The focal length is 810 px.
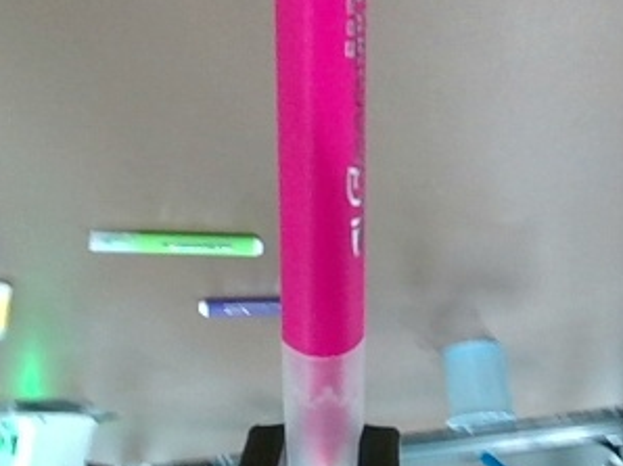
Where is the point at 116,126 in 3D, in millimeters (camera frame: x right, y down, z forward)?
(-115, -64, 487)

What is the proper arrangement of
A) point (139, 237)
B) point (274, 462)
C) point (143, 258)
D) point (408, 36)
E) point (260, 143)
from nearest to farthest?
point (274, 462), point (408, 36), point (260, 143), point (139, 237), point (143, 258)

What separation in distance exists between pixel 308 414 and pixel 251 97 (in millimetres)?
336

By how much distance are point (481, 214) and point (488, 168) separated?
0.272 feet

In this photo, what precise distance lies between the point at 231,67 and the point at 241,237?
24.2cm

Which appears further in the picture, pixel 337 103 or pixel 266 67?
pixel 266 67

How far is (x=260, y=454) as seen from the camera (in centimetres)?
15.1

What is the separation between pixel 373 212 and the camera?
63.6 cm

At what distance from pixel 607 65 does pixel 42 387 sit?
2.874ft

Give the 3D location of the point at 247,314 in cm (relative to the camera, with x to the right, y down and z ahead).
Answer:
(-6.3, 8.2, 84.0)

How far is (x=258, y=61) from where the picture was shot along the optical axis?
0.434 meters

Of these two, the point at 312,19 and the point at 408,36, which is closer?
the point at 312,19

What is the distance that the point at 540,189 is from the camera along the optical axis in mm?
615

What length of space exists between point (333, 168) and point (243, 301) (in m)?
0.693

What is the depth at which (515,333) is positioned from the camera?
3.412ft

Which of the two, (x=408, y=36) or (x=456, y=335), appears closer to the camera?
(x=408, y=36)

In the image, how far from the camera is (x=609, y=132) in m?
0.535

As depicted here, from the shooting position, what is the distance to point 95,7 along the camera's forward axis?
383 millimetres

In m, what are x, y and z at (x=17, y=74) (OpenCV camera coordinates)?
(-0.154, -0.084, 0.432)

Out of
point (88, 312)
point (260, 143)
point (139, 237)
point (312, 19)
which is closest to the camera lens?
point (312, 19)

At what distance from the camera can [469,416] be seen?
1.067 metres

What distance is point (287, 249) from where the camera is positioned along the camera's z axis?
0.454 ft

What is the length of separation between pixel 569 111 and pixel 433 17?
146 millimetres
